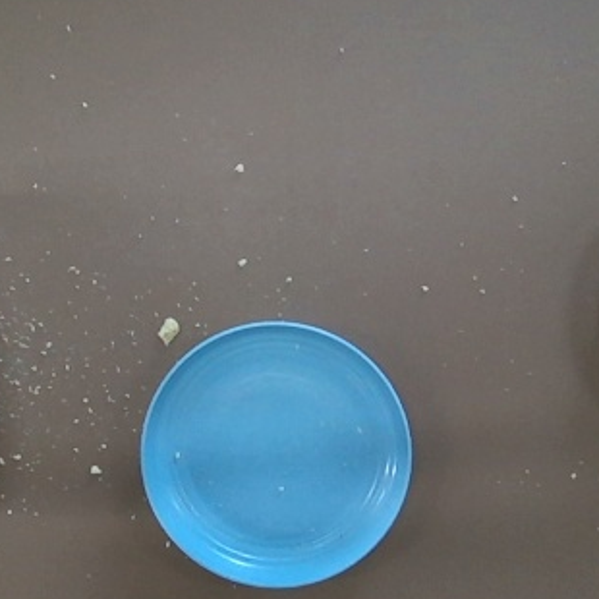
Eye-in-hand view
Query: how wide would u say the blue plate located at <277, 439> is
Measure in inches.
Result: 7.8
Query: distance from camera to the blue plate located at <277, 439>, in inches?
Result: 22.2
